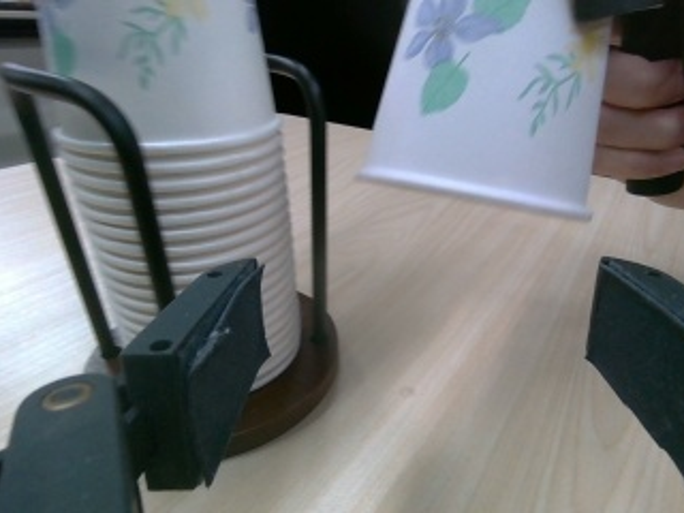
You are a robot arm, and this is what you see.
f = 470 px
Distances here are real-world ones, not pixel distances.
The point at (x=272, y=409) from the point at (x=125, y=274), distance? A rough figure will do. 7 cm
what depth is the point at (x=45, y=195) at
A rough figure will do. 17 cm
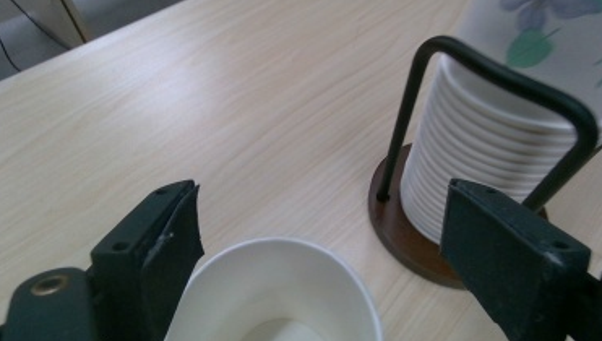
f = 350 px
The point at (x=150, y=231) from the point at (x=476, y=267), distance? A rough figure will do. 8 cm
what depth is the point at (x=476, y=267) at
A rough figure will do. 9 cm
